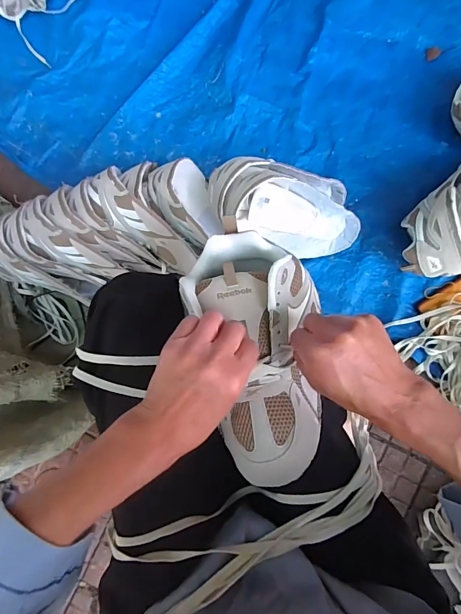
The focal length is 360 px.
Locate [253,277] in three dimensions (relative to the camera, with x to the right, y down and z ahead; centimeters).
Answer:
(2.4, -3.0, 36.6)

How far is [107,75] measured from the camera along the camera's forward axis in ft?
2.647

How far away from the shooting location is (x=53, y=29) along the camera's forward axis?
2.680 ft

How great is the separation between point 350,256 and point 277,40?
49.6cm

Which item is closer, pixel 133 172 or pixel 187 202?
pixel 133 172

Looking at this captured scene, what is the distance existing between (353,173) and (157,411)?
650mm

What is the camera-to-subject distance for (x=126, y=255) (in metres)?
0.658

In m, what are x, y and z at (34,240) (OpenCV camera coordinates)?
(-0.337, -0.114, 0.623)

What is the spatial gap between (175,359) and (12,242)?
51.2 cm

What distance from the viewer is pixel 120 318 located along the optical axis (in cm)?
35.2

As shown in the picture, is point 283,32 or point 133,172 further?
point 283,32

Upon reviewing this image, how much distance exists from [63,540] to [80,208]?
519 millimetres

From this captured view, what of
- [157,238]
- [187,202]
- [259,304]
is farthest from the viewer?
[187,202]

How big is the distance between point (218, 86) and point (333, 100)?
243 mm

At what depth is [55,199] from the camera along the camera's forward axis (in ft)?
2.067

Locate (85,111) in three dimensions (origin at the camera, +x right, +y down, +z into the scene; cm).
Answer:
(-31.8, -42.7, 79.4)

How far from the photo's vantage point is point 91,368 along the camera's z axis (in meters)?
0.359

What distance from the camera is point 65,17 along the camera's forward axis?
816 mm

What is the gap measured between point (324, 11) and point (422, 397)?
2.793 ft

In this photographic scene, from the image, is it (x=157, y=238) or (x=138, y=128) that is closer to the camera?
(x=157, y=238)

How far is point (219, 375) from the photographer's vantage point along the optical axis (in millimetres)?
261

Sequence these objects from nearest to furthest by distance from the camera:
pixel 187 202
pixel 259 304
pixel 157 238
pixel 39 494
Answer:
1. pixel 39 494
2. pixel 259 304
3. pixel 157 238
4. pixel 187 202

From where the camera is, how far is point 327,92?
754mm
